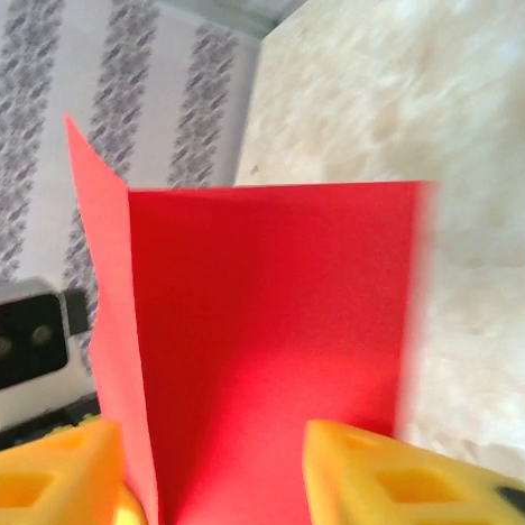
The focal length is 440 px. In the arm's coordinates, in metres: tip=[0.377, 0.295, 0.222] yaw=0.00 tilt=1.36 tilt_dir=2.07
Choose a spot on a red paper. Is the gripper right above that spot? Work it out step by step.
Red paper: pixel (252, 311)
Where the gripper would land: (243, 443)
Offset right in the picture ≈ 0.018 m
Offset up in the picture ≈ 0.022 m
Picture right, in the arm's axes = (cos(yaw), sin(yaw)) = (cos(0.00), sin(0.00)) = (1.000, 0.000)
Picture up, in the arm's axes = (-sin(yaw), cos(yaw)) = (0.000, 1.000)
Move = offset right * picture right + offset up * picture up = 0.018 * (1.000, 0.000) + 0.022 * (0.000, 1.000) = (0.018, 0.022) m
Target = tip + move = (0.377, 0.295) + (0.018, 0.022) = (0.395, 0.317) m
Distance to move = sqrt(0.018^2 + 0.022^2) = 0.028 m
Lined up (within 0.02 m)? 0.028 >= 0.02, so no
